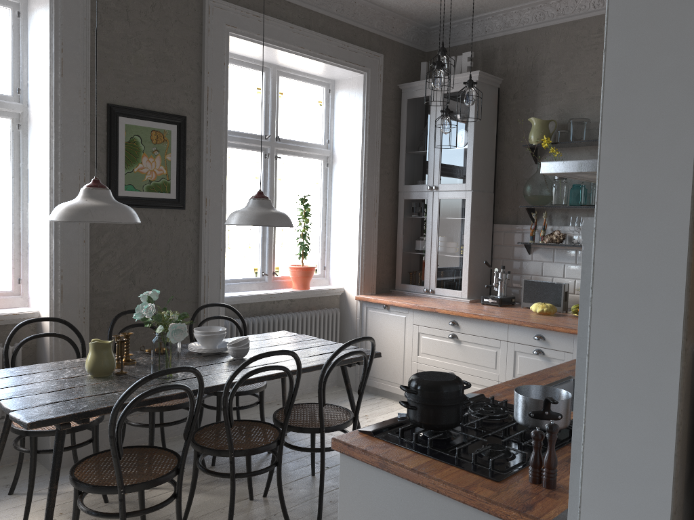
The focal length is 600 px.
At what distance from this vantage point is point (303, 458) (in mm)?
3767

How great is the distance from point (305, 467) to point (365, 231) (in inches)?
88.5

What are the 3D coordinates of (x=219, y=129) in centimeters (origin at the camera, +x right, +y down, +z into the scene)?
(-106, -90, 415)

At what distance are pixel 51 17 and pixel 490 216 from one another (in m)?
3.49

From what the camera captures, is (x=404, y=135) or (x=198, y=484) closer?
(x=198, y=484)

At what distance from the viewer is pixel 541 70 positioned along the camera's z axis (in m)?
4.95

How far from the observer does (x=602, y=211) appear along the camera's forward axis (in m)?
1.16

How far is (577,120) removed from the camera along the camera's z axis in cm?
453

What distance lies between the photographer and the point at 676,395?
1076 mm

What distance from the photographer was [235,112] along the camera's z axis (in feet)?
29.0

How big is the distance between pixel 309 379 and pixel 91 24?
3152 mm

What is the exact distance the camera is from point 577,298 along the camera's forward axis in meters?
4.74

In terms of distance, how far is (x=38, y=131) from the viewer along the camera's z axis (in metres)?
3.50

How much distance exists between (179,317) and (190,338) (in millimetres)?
1057

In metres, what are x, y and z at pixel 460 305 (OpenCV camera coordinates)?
(0.70, 0.37, 4.79)

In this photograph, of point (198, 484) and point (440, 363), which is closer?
point (198, 484)

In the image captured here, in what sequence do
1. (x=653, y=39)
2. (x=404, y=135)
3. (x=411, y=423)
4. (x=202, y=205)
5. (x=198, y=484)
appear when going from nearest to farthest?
(x=653, y=39)
(x=411, y=423)
(x=198, y=484)
(x=202, y=205)
(x=404, y=135)

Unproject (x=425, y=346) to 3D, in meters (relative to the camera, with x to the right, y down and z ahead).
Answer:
(0.42, 0.69, 4.76)

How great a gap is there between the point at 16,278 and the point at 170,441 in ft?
4.62

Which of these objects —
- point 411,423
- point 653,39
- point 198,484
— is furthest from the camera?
point 198,484

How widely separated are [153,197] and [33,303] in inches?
37.6

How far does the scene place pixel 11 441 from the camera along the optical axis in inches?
139

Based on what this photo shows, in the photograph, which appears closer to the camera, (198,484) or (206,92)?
(198,484)
